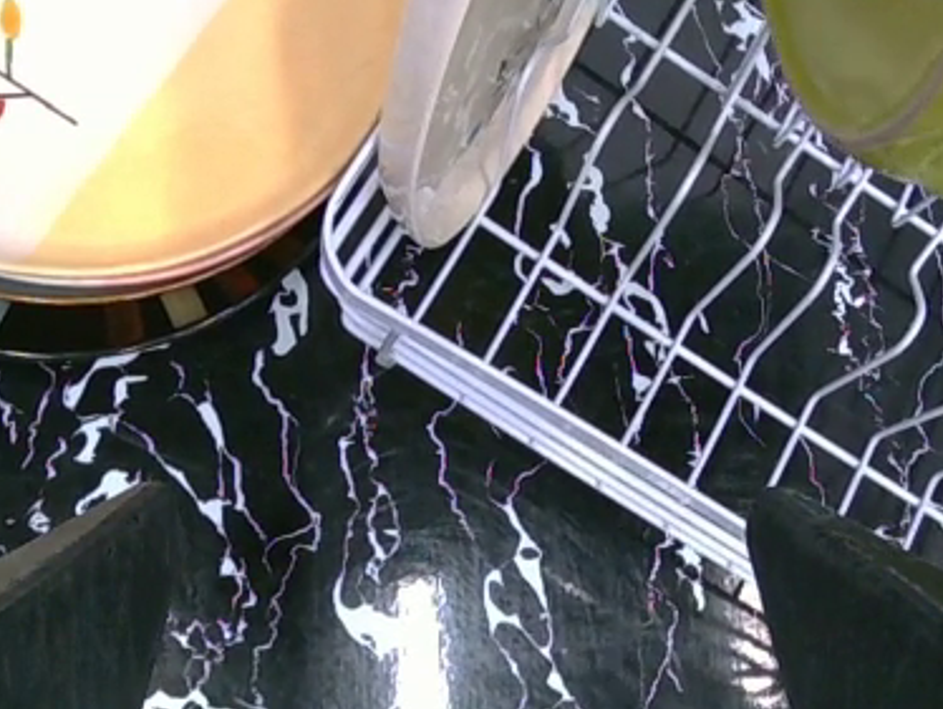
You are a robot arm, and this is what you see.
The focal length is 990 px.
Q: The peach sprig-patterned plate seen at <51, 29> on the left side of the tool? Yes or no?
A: yes
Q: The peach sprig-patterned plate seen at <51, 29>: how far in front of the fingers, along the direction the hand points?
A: 19.5 cm forward.
